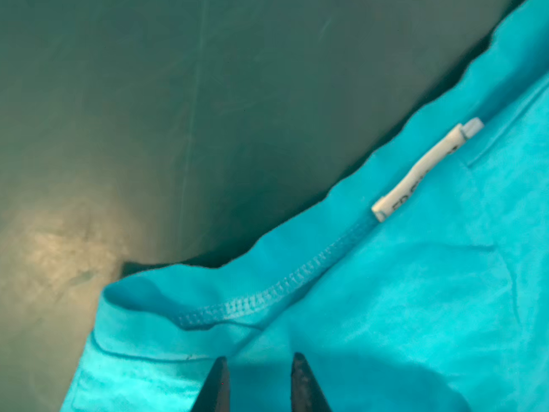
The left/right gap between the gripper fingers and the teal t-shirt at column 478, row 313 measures 8.9 centimetres to the right.
